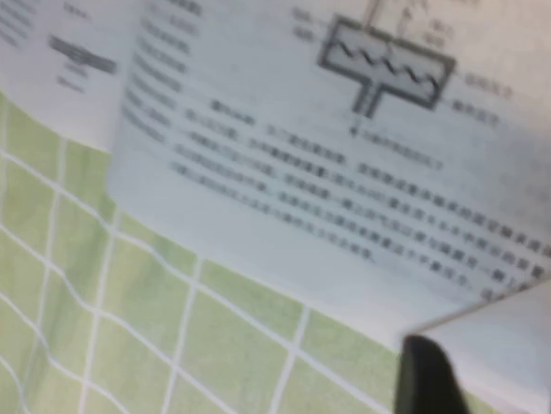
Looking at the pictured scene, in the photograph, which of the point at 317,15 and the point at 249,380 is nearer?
the point at 317,15

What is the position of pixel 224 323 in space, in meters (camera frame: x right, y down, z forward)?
(-0.019, 0.044, 0.213)

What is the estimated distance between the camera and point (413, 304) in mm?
151

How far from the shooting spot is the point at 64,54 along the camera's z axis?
0.670 feet

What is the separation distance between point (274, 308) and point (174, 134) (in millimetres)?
72

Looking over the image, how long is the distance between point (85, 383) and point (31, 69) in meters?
0.150

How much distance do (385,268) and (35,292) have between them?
213 millimetres

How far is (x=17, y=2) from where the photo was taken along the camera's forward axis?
223mm

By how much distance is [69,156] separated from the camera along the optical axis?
10.20 inches

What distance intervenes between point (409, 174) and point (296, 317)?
0.239 feet

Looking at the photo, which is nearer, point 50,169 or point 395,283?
point 395,283

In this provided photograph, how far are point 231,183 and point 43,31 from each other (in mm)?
105

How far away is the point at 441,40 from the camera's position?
133 millimetres

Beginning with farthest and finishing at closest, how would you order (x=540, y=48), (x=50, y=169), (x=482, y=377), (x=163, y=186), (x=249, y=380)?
(x=50, y=169), (x=249, y=380), (x=163, y=186), (x=482, y=377), (x=540, y=48)

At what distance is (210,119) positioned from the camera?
15.8 centimetres

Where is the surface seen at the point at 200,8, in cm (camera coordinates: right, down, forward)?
(-2.0, -5.3, 15.4)

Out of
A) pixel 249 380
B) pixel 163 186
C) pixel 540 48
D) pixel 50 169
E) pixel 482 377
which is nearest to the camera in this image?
pixel 540 48

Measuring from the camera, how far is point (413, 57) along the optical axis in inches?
5.34

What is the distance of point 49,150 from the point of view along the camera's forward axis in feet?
0.881

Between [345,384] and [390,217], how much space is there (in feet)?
0.217

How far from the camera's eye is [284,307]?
195 mm

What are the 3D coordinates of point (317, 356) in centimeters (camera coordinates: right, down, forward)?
(1.4, 5.0, 18.9)

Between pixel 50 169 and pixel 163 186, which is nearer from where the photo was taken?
pixel 163 186
